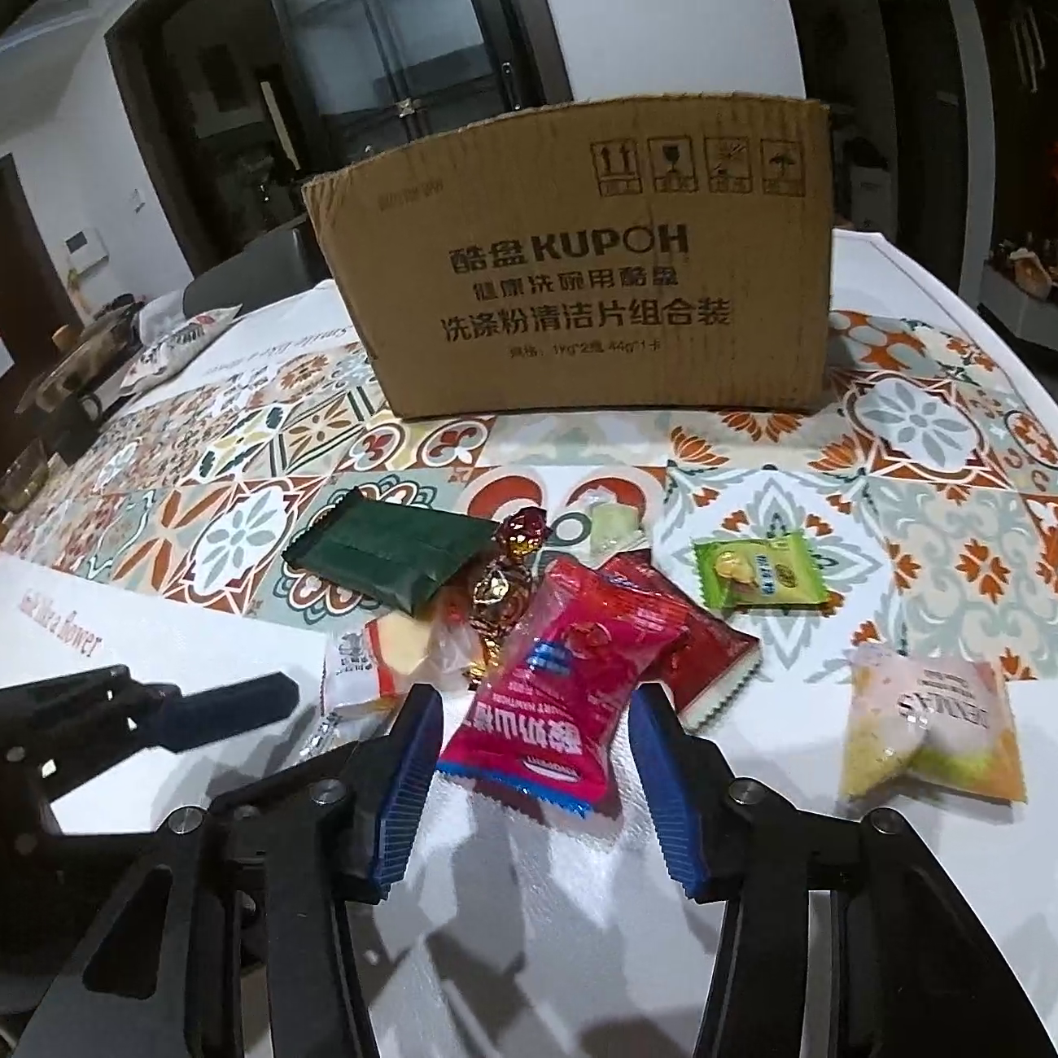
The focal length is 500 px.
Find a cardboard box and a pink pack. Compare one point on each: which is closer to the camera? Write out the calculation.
Cardboard box: pixel (615, 251), depth ≈ 17.5 cm
Pink pack: pixel (538, 725), depth ≈ 12.4 cm
Depths: 12.4 < 17.5
Closer to the camera: pink pack
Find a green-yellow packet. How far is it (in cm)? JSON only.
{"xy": [773, 570], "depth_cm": 15.2}
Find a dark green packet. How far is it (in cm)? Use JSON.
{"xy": [389, 553], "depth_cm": 18.8}
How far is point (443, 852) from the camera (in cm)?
12.8
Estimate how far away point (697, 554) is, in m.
0.16
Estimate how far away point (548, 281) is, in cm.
19.3
